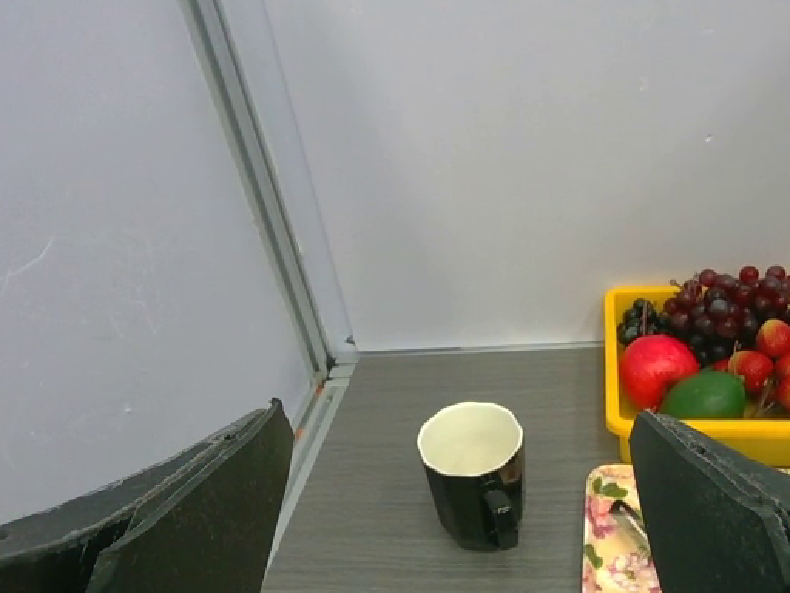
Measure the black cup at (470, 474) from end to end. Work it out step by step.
Actual span ≈ 12.2 cm
Edges: (468, 402), (474, 548)
Span in the image = √((474 − 468)² + (548 − 402)²) = 146 px
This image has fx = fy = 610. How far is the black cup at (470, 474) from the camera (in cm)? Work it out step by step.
Distance = focal length × actual span / span in the image = 610 × 12.2 / 146 = 51.0 cm
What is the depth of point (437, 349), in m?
0.794
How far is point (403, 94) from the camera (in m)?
0.628
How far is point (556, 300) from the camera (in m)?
0.745
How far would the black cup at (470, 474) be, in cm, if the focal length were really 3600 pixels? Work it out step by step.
Distance = focal length × actual span / span in the image = 3600 × 12.2 / 146 = 300.8 cm
